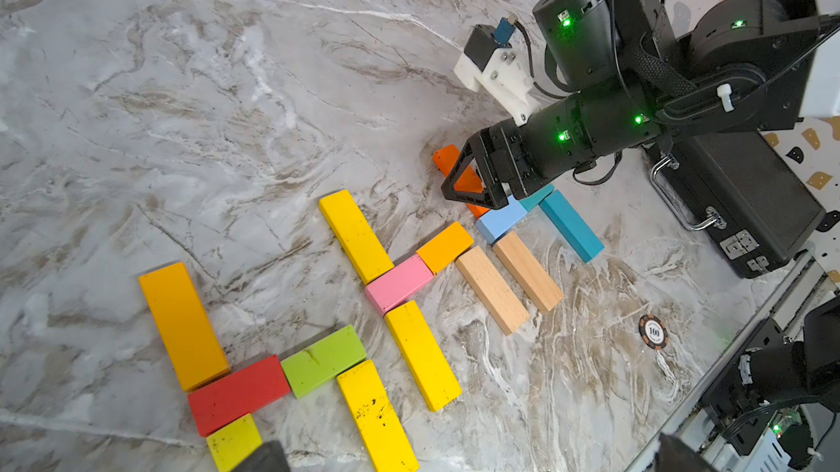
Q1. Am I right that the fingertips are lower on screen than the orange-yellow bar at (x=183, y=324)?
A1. Yes.

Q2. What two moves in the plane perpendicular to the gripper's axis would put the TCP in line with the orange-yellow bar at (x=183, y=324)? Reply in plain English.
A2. Shift 21.5cm to the left and 8.5cm down.

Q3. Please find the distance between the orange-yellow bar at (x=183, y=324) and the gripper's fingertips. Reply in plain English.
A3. Approximately 28.2cm.

